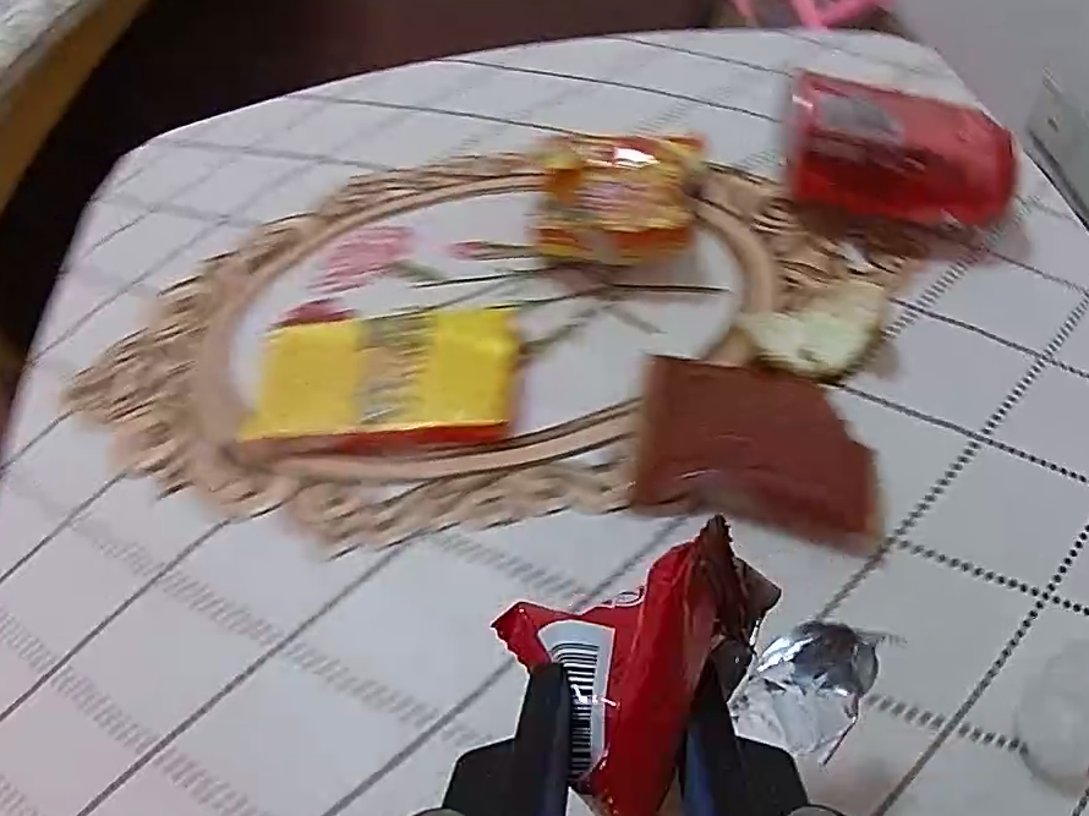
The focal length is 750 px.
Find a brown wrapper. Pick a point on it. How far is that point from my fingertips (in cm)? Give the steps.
Where the fingertips would meet: at (617, 682), depth ≈ 13.1 cm
Brown wrapper: at (754, 453), depth ≈ 25.2 cm
Ahead = object depth - fingertip depth = 25.2 - 13.1 = 12.1 cm
Right of the fingertips ≈ 4.6 cm
Down from the fingertips ≈ -4.6 cm
Distance = √(ahead² + right² + down²) = √(12.1² + 4.6² + (-4.6)²) = 13.7 cm
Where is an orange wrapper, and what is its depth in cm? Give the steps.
Pixel: (619, 214)
Edge pixels: (538, 203), (694, 203)
Apparent size = 694 - 538 = 156 px
Real size ≈ 6.5 cm
Depth = focal length · real size / apparent size = 750 · 6.5 / 156 = 31.2 cm
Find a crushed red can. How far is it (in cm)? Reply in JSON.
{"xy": [901, 159], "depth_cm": 28.8}
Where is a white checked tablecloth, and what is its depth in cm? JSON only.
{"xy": [246, 661], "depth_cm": 23.0}
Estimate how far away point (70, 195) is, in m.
1.054
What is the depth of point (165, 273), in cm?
32.5
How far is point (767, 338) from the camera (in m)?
0.285
